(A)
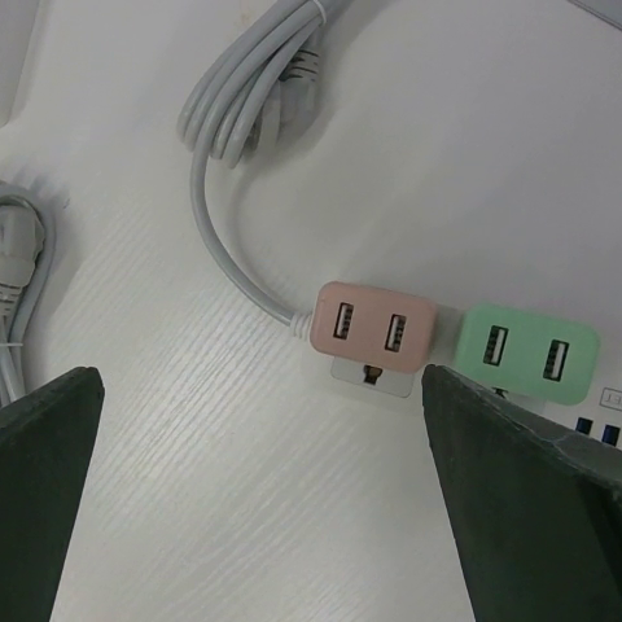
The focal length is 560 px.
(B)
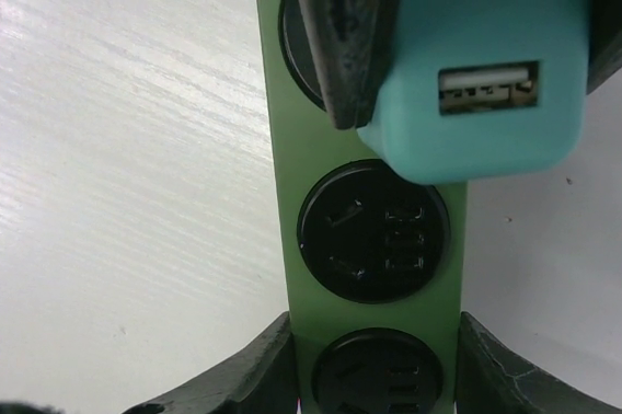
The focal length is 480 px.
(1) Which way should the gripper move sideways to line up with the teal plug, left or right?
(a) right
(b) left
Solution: a
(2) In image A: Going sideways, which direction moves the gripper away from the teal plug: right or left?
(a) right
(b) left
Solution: b
